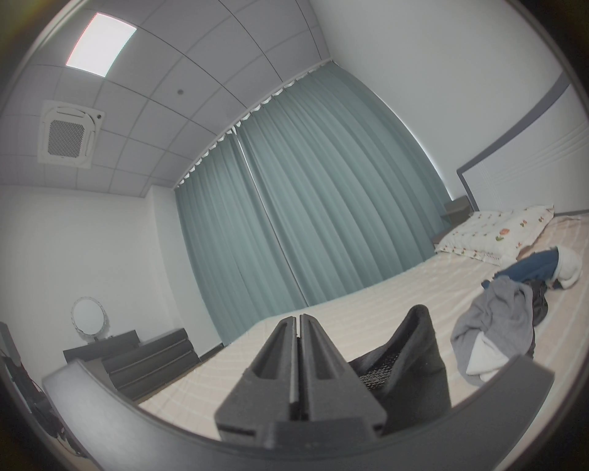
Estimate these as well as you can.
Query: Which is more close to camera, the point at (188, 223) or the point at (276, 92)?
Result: the point at (276, 92)
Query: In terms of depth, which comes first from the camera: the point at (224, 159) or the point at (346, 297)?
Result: the point at (346, 297)
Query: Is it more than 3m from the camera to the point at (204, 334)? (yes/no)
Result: no
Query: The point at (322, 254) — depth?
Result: 1.52m
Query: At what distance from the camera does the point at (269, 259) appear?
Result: 1.74m
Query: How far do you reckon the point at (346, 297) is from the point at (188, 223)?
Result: 2.51m
